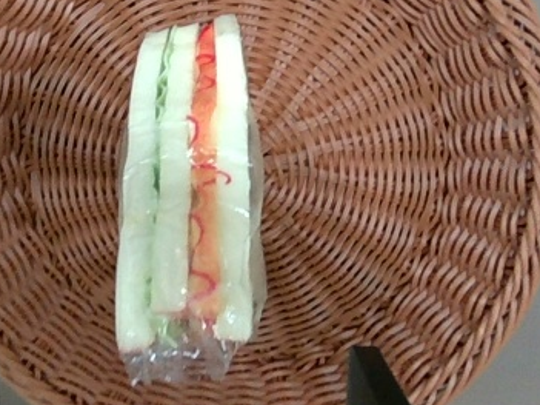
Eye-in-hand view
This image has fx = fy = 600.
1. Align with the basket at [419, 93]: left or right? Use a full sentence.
In the photo, the basket is found to the right of the gripper.
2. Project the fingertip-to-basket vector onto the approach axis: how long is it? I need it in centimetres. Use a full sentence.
Along where the gripper points, the separation between its tips and the basket is 14.3 cm.
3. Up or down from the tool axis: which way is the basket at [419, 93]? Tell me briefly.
Shift up.
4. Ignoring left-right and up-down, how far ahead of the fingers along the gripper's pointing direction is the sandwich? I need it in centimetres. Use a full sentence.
The remaining forward travel before the fingers are even with the sandwich is 6.7 cm.
